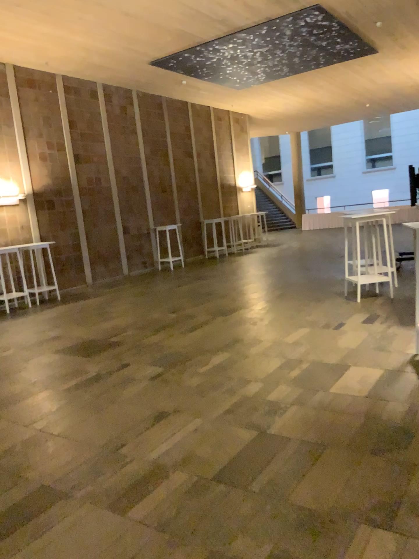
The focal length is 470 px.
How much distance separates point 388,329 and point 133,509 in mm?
3419

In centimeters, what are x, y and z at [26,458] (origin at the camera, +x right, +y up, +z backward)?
(-117, -119, -301)

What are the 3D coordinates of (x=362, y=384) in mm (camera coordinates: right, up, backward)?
(1191, -859, -3621)

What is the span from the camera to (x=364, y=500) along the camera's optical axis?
2.28m

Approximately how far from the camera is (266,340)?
493cm

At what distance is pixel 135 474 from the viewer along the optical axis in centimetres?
270

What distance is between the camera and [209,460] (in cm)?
277

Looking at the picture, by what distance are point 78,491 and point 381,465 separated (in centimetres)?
168

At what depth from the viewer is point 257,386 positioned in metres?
3.79

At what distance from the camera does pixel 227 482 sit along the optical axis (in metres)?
2.53

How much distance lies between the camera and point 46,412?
146 inches

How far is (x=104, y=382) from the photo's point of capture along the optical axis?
4242 millimetres

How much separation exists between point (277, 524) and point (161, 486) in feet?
2.28

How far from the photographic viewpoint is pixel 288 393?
3.61m

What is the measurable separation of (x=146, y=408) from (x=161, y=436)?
504 mm

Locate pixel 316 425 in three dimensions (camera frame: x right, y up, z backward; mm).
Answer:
(707, -998, -3061)
